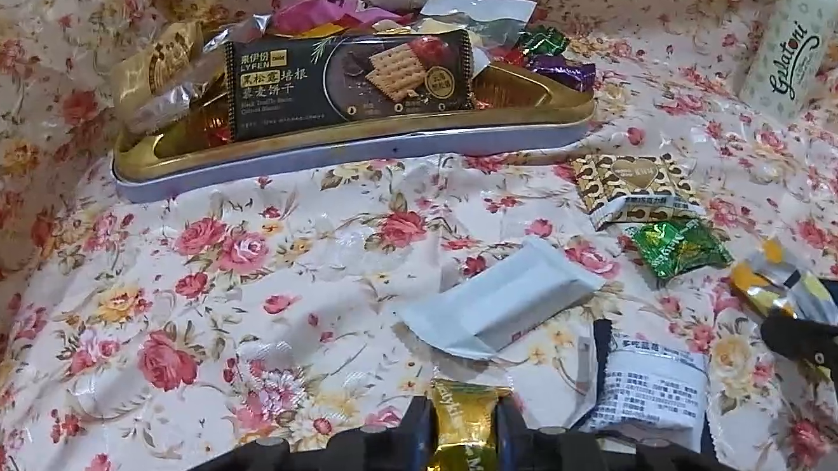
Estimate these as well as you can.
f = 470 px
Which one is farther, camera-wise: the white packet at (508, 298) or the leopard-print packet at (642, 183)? The leopard-print packet is further.
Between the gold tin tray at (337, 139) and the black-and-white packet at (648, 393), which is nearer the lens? The black-and-white packet is closer.
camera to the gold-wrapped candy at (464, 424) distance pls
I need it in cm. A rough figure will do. The depth is 14 centimeters.
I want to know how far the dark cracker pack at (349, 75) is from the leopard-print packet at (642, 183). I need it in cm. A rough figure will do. Somewhere around 17 centimeters.
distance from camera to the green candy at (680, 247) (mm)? The camera is 218 millimeters from the green candy at (680, 247).
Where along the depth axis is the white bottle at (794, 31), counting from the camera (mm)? It's about 305 millimeters away.
